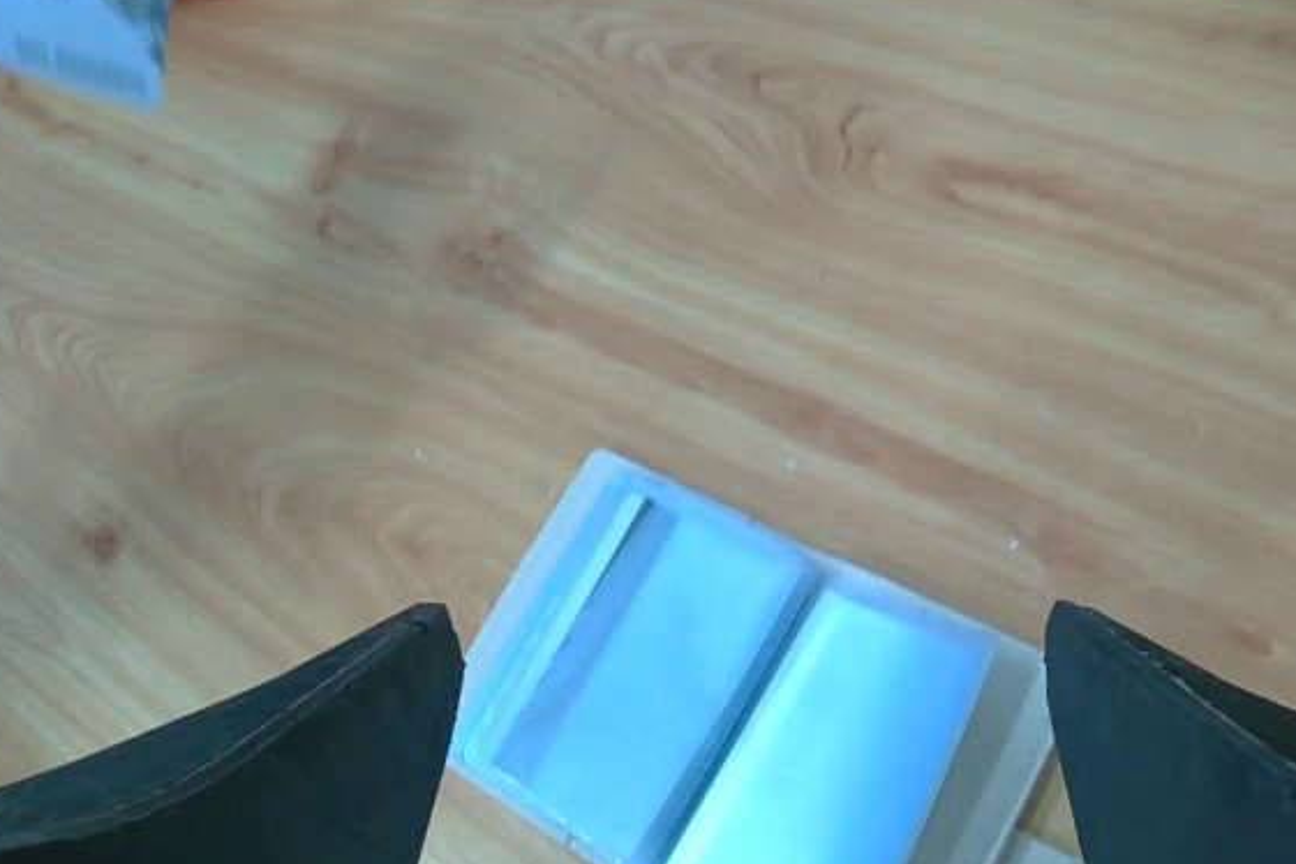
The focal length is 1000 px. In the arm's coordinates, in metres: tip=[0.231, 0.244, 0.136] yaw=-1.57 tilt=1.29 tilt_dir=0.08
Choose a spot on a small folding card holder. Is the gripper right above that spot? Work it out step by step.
Small folding card holder: pixel (756, 724)
Spot straight below the gripper: (839, 753)
Error right in the picture ≈ -0.022 m
Error up in the picture ≈ 0.009 m
Picture right, in the arm's axes = (cos(yaw), sin(yaw)) = (cos(-1.57), sin(-1.57)) = (0.001, -1.000)
Picture up, in the arm's axes = (-sin(yaw), cos(yaw)) = (1.000, 0.001)
Move = error right × picture right + error up × picture up = -0.022 × (0.001, -1.000) + 0.009 × (1.000, 0.001) = (0.009, 0.022) m
Goal = tip + move = (0.231, 0.244) + (0.009, 0.022) = (0.240, 0.266) m
Length of the move = √(0.009² + 0.022²) = 0.024 m
Lined up (within 0.02 m)? 0.024 ≥ 0.02, so no
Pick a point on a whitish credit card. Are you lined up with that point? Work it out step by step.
Whitish credit card: pixel (56, 24)
Spot straight below the gripper: (839, 753)
Error right in the picture ≈ -0.158 m
Error up in the picture ≈ 0.154 m
Picture right, in the arm's axes = (cos(yaw), sin(yaw)) = (cos(-1.57), sin(-1.57)) = (0.001, -1.000)
Picture up, in the arm's axes = (-sin(yaw), cos(yaw)) = (1.000, 0.001)
Move = error right × picture right + error up × picture up = -0.158 × (0.001, -1.000) + 0.154 × (1.000, 0.001) = (0.154, 0.158) m
Goal = tip + move = (0.231, 0.244) + (0.154, 0.158) = (0.385, 0.402) m
Length of the move = √(0.154² + 0.158²) = 0.221 m
Lined up (within 0.02 m)? 0.221 ≥ 0.02, so no
